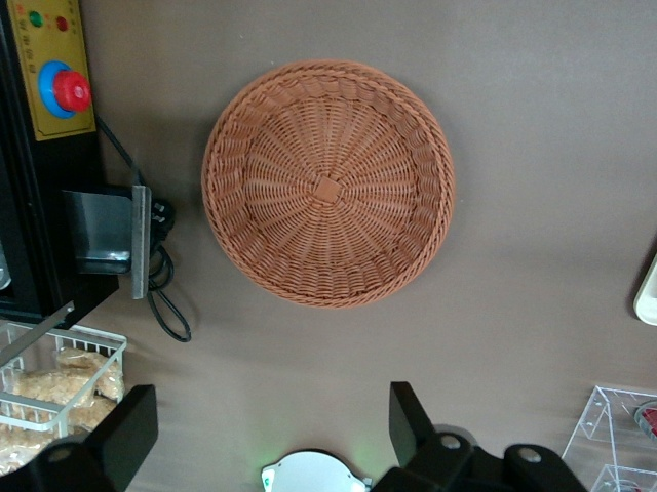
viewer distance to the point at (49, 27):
41.0 cm
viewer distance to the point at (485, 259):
52.6 cm
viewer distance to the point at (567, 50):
42.2 cm
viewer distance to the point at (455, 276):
53.9 cm
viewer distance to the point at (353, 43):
44.0 cm
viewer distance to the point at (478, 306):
55.4 cm
